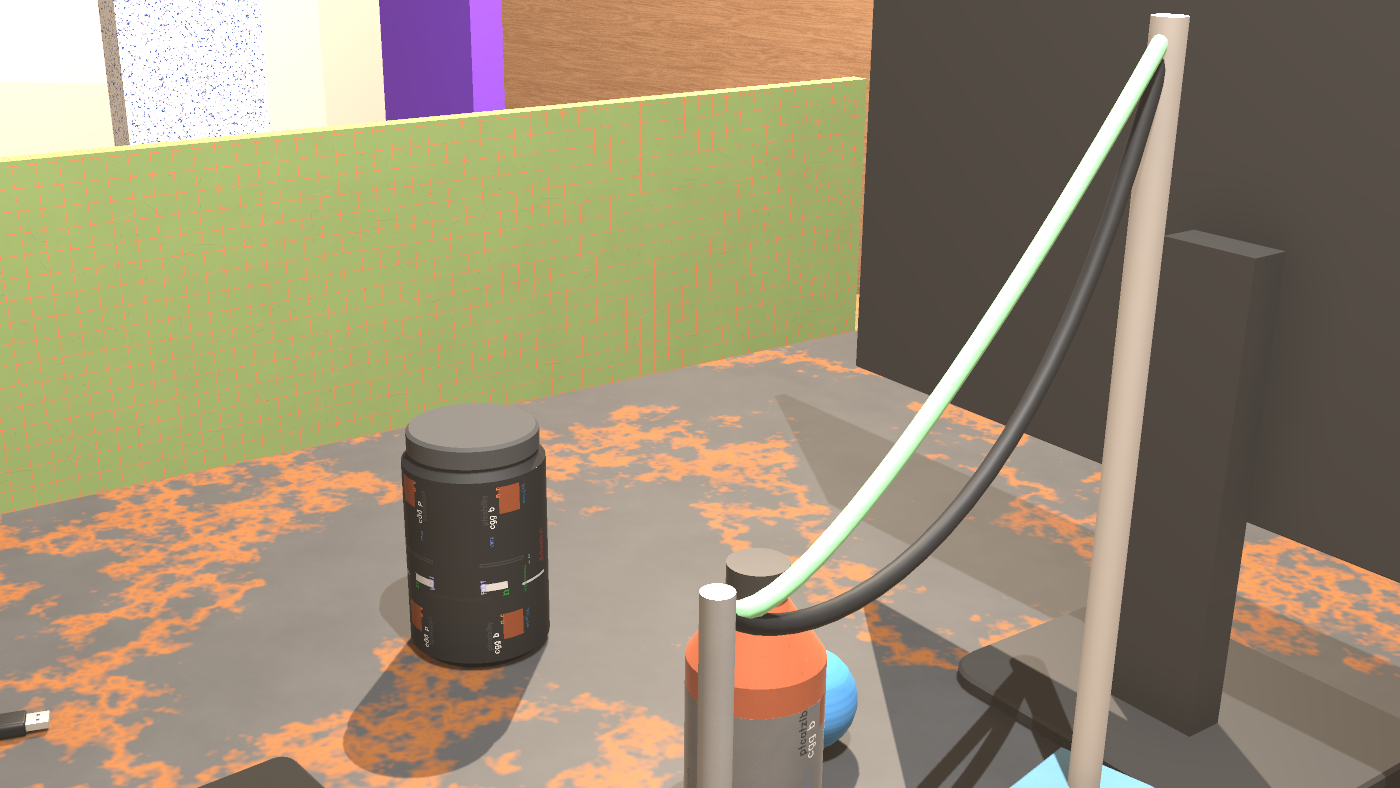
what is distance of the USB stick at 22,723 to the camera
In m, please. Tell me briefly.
The USB stick at 22,723 sits 0.837 meters from the camera.

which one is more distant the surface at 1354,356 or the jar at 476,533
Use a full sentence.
Between the jar at 476,533 and the surface at 1354,356, the one that lies farther from the camera is the jar at 476,533.

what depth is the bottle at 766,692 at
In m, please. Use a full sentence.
The distance from the camera to the bottle at 766,692 is 0.688 meters.

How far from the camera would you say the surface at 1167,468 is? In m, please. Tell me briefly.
The surface at 1167,468 sits 0.812 meters from the camera.

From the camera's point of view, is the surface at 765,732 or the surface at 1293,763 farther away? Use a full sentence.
When the surface at 1293,763 and the surface at 765,732 are compared by camera distance, the farther is the surface at 1293,763.

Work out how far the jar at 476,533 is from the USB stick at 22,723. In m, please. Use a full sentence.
The Euclidean distance from the jar at 476,533 to the USB stick at 22,723 measures 0.267 meters.

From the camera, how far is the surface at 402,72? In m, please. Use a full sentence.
Looking through the camera, the surface at 402,72 is about 2.577 meters away.

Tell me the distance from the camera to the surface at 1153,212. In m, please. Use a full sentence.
The camera is separated from the surface at 1153,212 by 0.673 meters.

